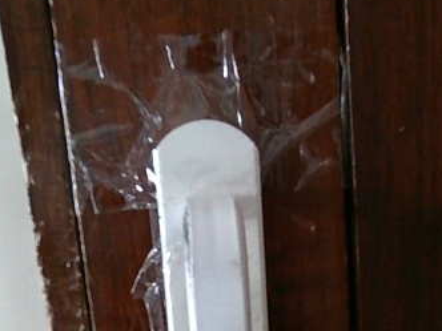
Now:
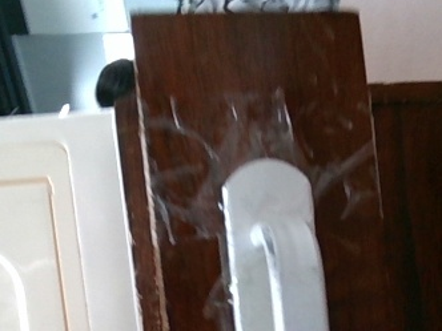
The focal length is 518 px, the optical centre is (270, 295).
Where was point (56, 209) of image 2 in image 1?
out of view
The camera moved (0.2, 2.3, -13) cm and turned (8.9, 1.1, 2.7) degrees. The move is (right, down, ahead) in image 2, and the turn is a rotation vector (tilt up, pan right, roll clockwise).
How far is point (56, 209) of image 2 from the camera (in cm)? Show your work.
In image 1: out of view, so can't triangulate
Depth by eye ≈ 27.9 cm
